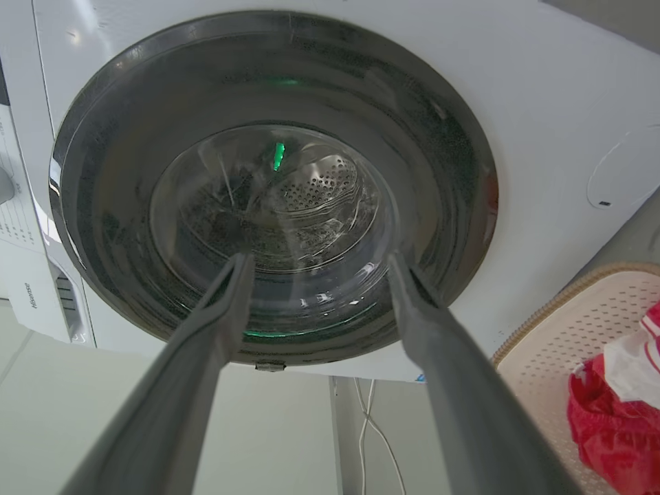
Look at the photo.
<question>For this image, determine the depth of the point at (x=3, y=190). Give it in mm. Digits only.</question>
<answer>364</answer>
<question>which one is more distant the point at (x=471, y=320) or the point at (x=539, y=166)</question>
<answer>point at (x=471, y=320)</answer>
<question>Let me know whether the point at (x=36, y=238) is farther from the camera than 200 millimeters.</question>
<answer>Yes</answer>
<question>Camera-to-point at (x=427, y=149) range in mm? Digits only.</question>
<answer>329</answer>
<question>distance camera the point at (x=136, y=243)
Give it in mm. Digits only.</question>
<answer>390</answer>
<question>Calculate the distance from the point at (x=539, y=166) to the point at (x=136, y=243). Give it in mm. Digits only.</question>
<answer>479</answer>
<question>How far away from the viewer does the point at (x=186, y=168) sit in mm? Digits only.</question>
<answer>353</answer>
